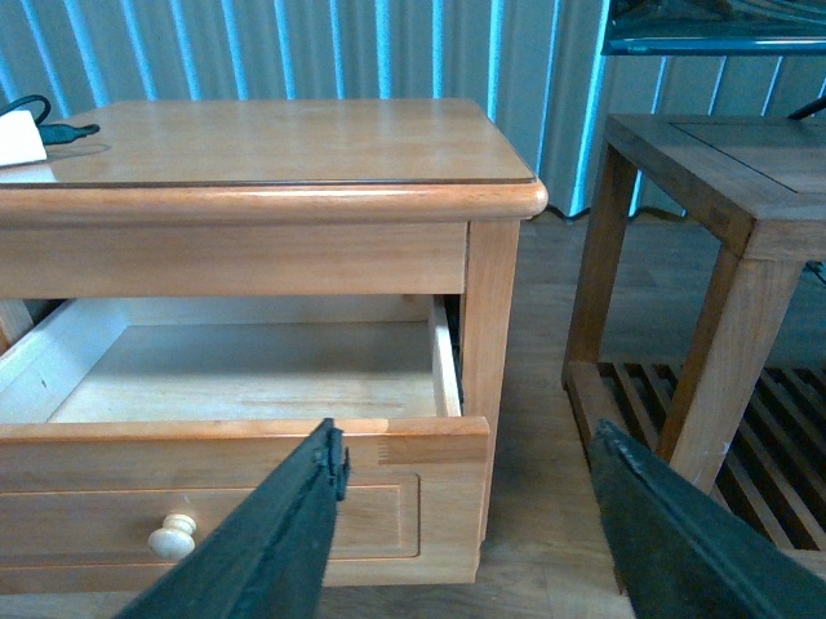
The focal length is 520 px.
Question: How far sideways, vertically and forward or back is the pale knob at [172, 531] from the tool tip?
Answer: 15.1 centimetres left, 19.1 centimetres down, 12.0 centimetres forward

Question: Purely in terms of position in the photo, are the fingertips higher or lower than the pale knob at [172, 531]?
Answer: higher

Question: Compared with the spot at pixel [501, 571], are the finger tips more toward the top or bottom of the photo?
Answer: top

